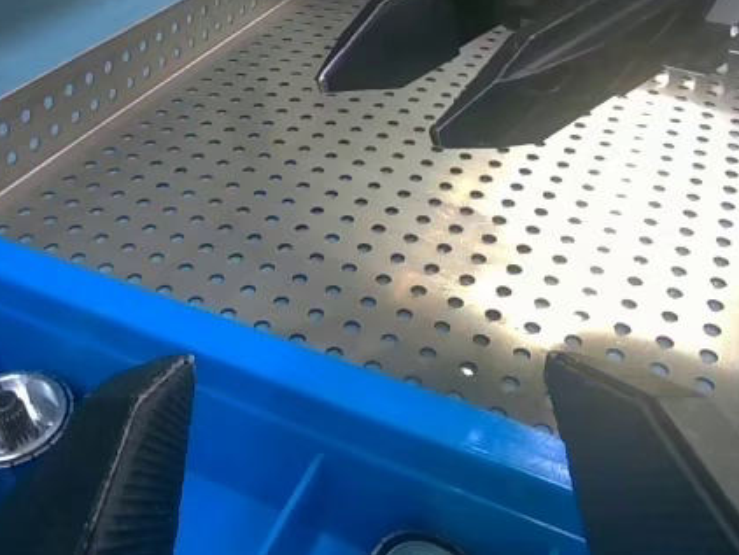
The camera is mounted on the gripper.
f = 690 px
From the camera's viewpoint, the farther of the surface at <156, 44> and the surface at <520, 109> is the surface at <156, 44>.
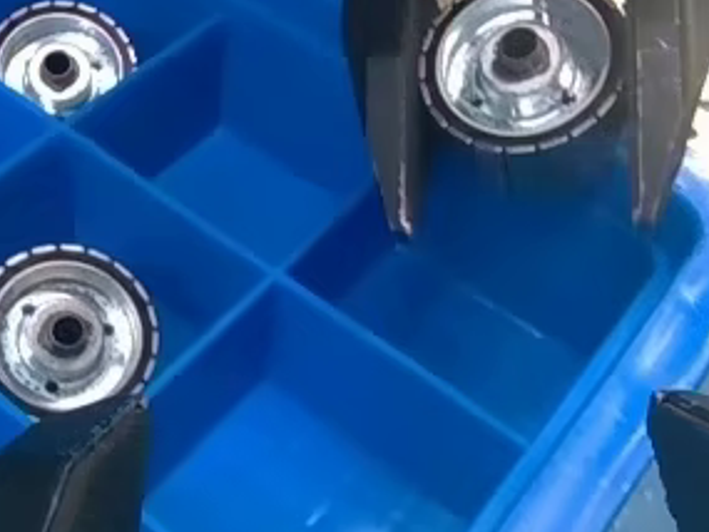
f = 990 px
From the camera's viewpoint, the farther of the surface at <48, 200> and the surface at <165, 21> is the surface at <165, 21>.
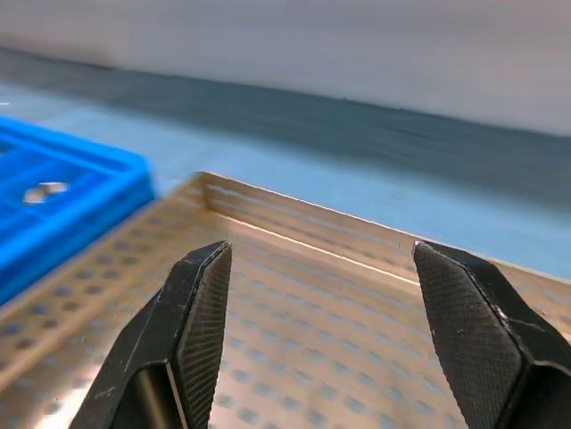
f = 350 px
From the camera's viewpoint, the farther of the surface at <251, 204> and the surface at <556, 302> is the surface at <251, 204>.
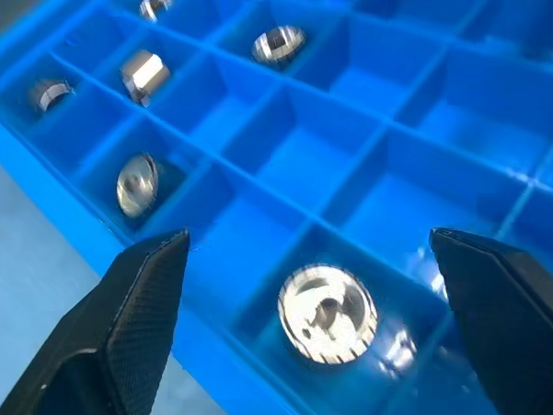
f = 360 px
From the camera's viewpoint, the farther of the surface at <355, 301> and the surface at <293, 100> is the surface at <293, 100>.
